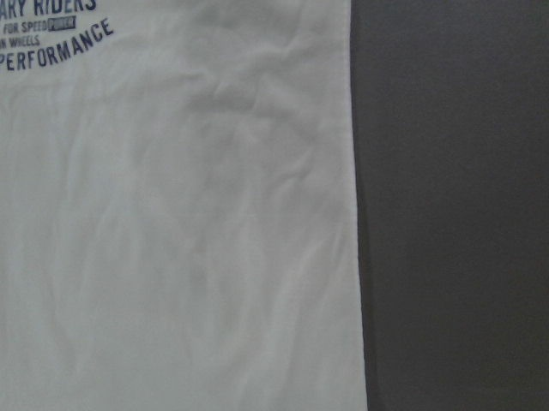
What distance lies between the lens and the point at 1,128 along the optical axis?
0.767ft

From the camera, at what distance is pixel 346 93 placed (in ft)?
0.609

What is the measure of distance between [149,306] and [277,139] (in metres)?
0.111

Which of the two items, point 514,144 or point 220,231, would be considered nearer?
point 514,144

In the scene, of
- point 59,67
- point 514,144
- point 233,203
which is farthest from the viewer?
point 59,67

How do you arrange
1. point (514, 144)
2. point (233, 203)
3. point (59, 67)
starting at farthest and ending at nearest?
point (59, 67) > point (233, 203) > point (514, 144)

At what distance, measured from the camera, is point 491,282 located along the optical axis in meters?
0.173

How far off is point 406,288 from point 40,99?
223 millimetres

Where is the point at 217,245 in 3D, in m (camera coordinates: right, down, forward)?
(-0.029, 0.021, 0.201)

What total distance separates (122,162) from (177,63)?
0.060 meters

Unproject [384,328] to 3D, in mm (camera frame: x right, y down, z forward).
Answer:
(51, 58, 185)

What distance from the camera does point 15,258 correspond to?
232 millimetres

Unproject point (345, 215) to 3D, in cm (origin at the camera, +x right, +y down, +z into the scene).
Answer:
(3.3, 0.5, 18.7)

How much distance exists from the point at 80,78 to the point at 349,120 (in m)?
0.150

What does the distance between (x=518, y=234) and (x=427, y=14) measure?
105 millimetres

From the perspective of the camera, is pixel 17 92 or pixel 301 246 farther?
pixel 17 92

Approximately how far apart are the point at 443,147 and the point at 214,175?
10.9cm

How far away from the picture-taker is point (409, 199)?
0.181m

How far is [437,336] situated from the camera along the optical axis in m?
0.179

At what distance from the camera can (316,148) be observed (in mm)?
189

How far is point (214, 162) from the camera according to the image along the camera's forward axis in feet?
0.661

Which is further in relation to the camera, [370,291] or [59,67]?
[59,67]

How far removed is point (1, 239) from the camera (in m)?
0.234
